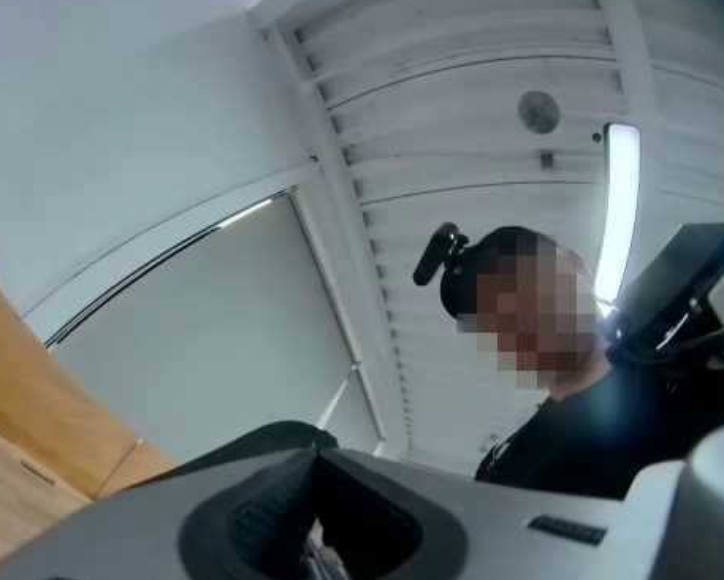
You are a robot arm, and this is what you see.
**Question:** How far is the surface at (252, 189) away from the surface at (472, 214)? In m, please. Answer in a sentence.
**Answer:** The surface at (252, 189) and the surface at (472, 214) are 1.47 m apart.

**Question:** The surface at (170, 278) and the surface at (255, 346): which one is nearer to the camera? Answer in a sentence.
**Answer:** Weighing the surface at (170, 278) against the surface at (255, 346) for camera distance, the nearer is the surface at (170, 278).

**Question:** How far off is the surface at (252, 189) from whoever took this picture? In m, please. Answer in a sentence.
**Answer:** The distance between the camera and the surface at (252, 189) comes out to 1.09 m.

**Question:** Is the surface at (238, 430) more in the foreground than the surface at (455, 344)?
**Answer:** Yes

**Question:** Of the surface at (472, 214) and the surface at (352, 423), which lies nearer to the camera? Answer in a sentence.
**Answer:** Of the surface at (472, 214) and the surface at (352, 423), nearest the camera position is the surface at (472, 214).

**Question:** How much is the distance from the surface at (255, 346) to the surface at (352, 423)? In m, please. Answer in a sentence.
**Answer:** distance from the surface at (255, 346) to the surface at (352, 423) is roughly 1.72 m

